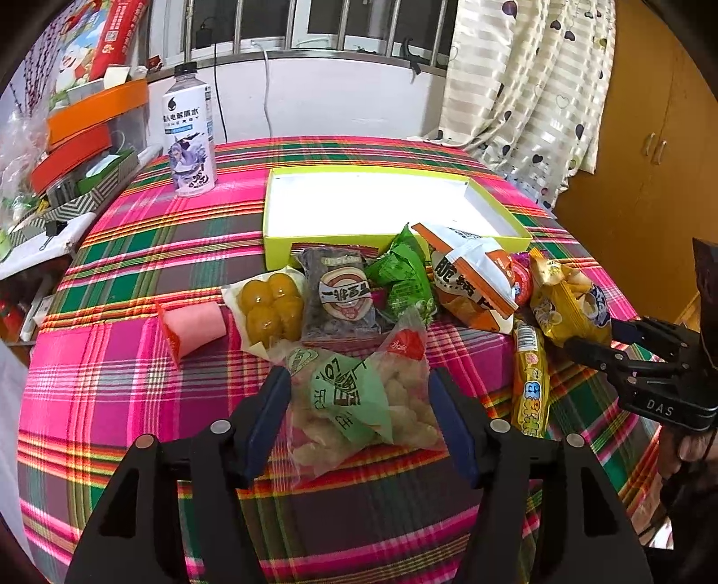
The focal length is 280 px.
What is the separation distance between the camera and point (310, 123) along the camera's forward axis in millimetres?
661

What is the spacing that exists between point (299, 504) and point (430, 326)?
152 millimetres

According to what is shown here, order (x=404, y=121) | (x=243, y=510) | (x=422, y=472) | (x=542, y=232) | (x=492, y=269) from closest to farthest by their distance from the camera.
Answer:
1. (x=243, y=510)
2. (x=422, y=472)
3. (x=492, y=269)
4. (x=542, y=232)
5. (x=404, y=121)

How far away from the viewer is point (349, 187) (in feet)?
1.08

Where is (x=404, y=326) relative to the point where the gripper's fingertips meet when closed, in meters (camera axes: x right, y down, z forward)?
(0.025, -0.022, 0.012)

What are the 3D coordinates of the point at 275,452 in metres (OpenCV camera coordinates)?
(-0.045, 0.083, 0.132)

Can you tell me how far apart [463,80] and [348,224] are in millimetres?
622

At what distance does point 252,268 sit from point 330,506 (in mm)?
189

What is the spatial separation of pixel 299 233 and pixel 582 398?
0.30 meters

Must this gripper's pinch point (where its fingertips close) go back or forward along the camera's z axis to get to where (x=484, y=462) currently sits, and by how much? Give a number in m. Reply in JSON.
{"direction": "back", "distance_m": 0.070}

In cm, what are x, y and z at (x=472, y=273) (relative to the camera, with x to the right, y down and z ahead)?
(7.1, -1.7, 15.9)

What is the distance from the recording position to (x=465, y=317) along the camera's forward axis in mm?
188

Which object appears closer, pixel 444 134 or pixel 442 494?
pixel 442 494

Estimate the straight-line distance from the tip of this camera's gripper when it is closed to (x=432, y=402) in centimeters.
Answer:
4.1

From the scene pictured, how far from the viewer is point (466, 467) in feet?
0.21

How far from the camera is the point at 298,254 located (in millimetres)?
198

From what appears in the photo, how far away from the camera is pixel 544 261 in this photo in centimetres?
18.9

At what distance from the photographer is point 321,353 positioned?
0.449 feet

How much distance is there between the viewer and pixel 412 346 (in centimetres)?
13.3

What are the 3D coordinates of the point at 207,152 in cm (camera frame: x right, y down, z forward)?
(-19.0, -19.0, 27.8)

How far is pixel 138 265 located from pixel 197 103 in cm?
19.9

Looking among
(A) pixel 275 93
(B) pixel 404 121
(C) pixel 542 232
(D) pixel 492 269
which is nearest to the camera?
(D) pixel 492 269

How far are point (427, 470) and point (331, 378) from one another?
0.08 m

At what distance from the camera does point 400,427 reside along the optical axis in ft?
0.40

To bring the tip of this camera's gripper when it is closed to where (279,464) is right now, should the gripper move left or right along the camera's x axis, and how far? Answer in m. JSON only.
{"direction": "left", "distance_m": 0.042}

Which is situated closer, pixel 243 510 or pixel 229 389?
pixel 243 510

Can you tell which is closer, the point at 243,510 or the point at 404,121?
the point at 243,510
